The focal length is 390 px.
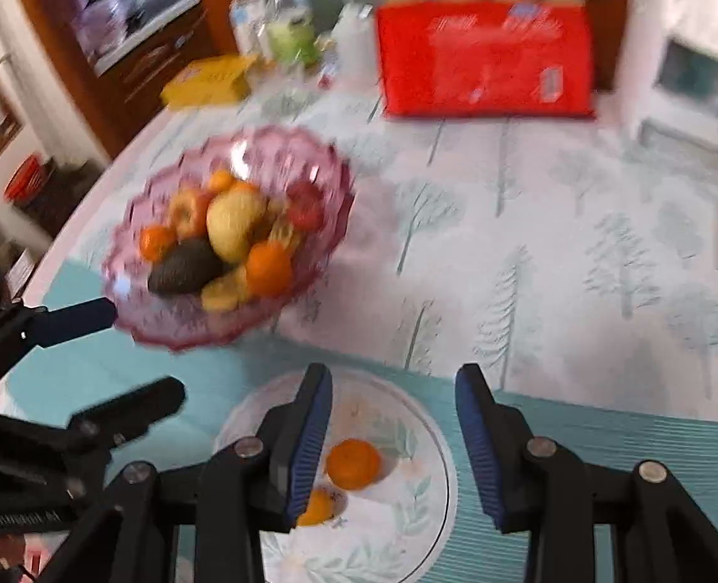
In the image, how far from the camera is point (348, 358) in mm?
330

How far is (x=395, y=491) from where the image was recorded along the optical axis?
267 mm

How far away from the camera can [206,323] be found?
334mm

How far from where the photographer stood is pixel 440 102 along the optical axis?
435mm

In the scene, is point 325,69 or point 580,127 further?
point 325,69

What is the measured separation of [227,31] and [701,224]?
904mm

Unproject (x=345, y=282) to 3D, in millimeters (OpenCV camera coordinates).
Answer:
(-13, -8, 368)

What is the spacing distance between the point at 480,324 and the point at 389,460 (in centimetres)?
13.9

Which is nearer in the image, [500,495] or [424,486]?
[500,495]

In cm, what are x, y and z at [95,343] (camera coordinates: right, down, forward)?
(-32.1, 6.6, 38.5)

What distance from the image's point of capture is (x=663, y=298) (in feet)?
0.97

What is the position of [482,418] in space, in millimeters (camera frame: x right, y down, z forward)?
(31, 32, 90)

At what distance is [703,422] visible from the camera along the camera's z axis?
228 mm

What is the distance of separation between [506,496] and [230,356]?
0.32 m

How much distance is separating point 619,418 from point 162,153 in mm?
706

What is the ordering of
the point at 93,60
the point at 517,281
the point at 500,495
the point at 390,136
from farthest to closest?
the point at 93,60, the point at 390,136, the point at 517,281, the point at 500,495

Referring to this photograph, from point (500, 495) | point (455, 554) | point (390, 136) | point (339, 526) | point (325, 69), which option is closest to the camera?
point (500, 495)

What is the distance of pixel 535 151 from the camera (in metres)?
0.42

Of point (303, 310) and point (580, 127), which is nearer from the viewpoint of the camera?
point (303, 310)

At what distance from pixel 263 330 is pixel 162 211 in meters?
0.20

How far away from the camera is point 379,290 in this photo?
358 mm

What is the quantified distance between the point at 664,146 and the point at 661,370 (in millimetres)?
293

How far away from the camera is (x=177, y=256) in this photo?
343 millimetres
